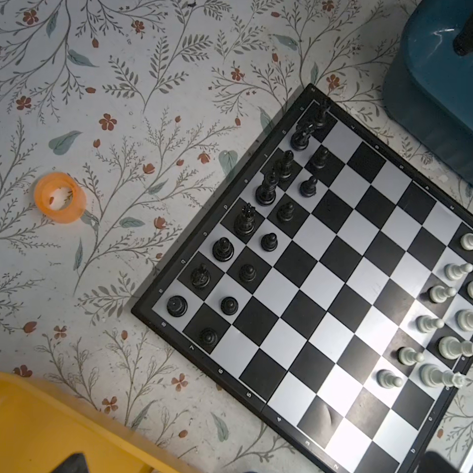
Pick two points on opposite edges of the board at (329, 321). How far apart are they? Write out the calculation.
Real size ≈ 27.8 cm
Edges: (255, 413), (438, 188)
Apparent size = √((438 − 255)² + (413 − 188)²) = 290 px
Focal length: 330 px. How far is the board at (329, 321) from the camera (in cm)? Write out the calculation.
Distance from the camera = focal length × real size / apparent size = 330 × 27.8 / 290 = 31.6 cm
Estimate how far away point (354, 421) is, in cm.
30.0
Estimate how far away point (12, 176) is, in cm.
31.5
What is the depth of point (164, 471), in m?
0.23
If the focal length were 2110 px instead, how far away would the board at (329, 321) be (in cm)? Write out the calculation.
Distance from the camera = focal length × real size / apparent size = 2110 × 27.8 / 290 = 202.3 cm
